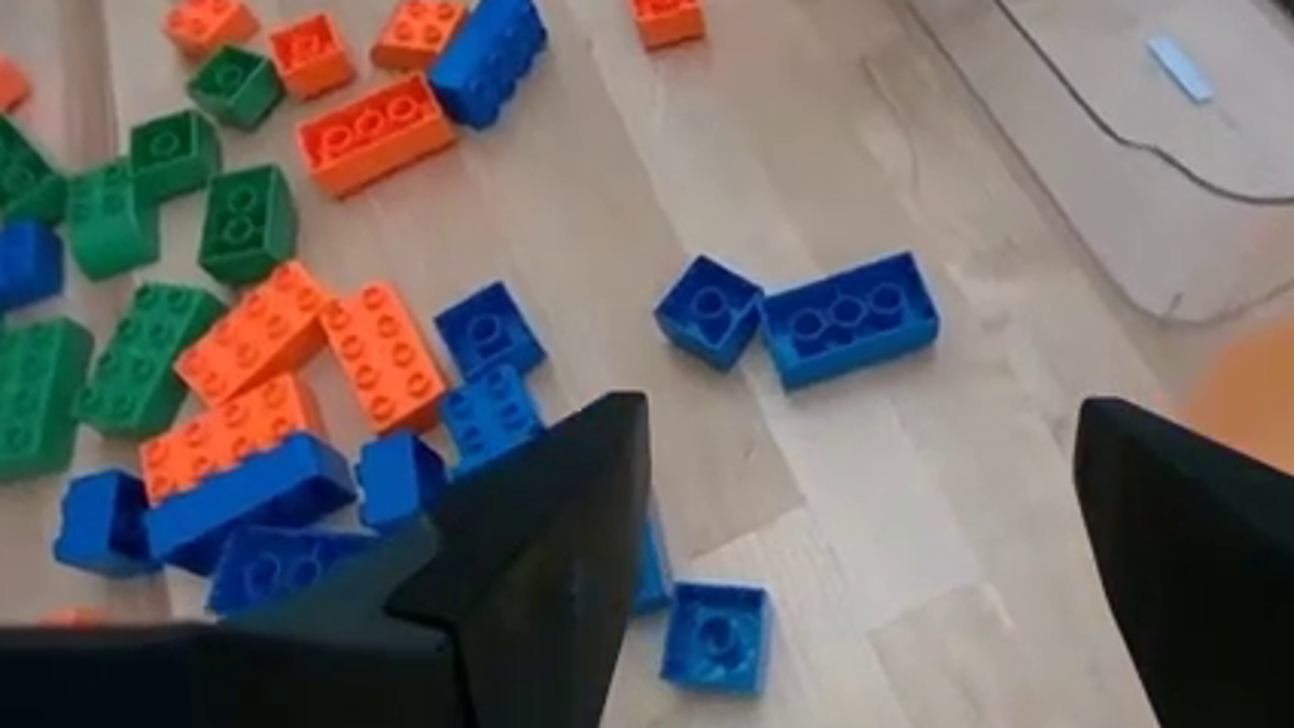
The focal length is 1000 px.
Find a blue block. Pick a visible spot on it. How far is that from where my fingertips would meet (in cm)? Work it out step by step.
Where the fingertips would meet: pixel (878, 428), depth ≈ 10.9 cm
Blue block: pixel (854, 318), depth ≈ 38.9 cm
Forward = object depth − fingertip depth = 38.9 − 10.9 = 28.0 cm
Right of the fingertips ≈ 1.7 cm
Down from the fingertips ≈ 0.5 cm
Total distance = √(forward² + right² + down²) = √(28.0² + 1.7² + 0.5²) = 28.1 cm
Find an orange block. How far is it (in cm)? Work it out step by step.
Pixel: (388, 129)
Edge pixels: (308, 167), (437, 105)
Apparent span = √((437 − 308)² + (167 − 105)²) = 143 px
Real span ≈ 6.4 cm
Distance = focal length × real span ÷ apparent span = 1000 × 6.4 ÷ 143 = 44.8 cm
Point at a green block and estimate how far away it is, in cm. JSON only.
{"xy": [1, 162], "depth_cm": 46.4}
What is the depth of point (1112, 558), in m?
0.098
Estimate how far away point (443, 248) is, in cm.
44.1
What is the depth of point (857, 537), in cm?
35.9
